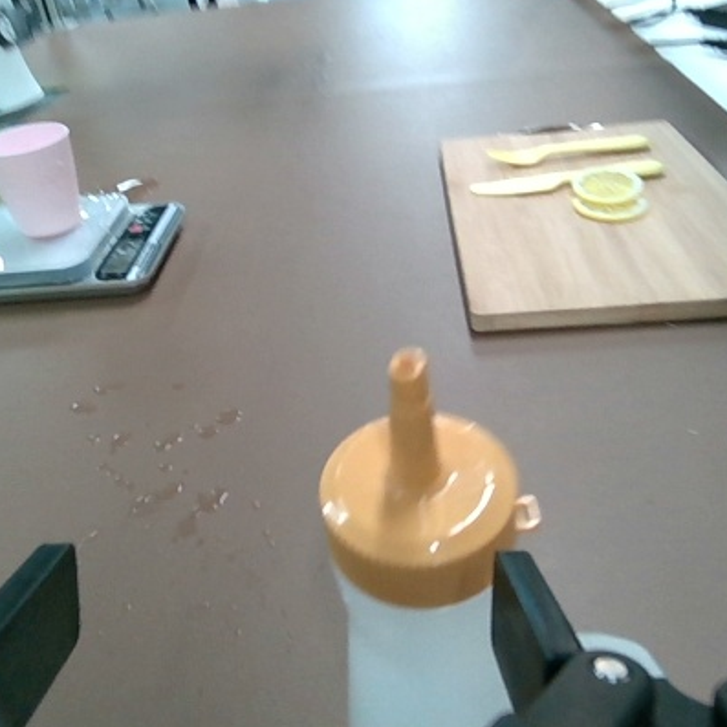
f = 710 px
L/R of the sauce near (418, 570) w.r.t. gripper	Right
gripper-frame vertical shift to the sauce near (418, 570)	0.5 centimetres down
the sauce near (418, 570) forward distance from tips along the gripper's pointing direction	0.7 centimetres
